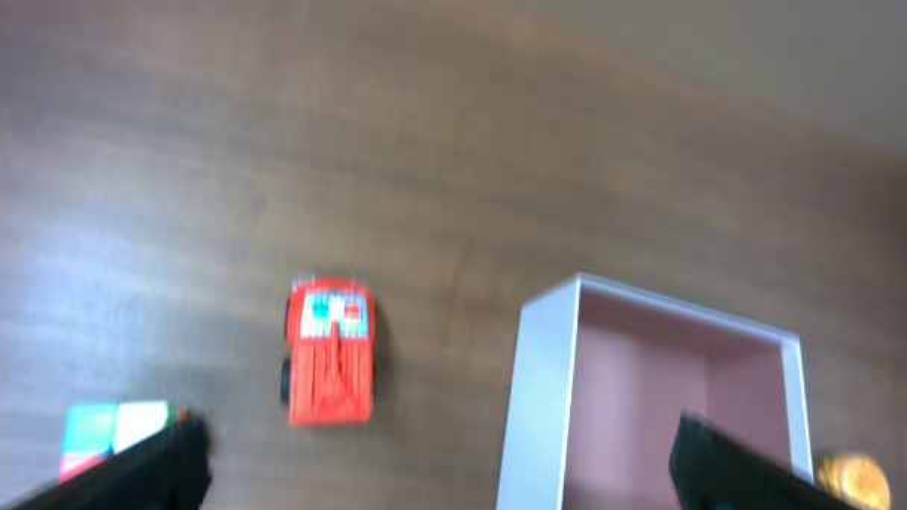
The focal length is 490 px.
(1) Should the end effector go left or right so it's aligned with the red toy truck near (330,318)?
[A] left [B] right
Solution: [A]
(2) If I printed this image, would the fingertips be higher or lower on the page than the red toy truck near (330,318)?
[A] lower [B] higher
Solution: [A]
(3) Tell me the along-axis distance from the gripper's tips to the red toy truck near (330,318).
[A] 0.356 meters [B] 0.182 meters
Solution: [B]
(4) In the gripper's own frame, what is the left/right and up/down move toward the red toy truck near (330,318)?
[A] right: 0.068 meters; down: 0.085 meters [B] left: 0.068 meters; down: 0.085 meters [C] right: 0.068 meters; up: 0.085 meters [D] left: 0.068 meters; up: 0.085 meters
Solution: [B]
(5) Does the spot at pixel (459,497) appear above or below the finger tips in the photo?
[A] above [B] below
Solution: [B]
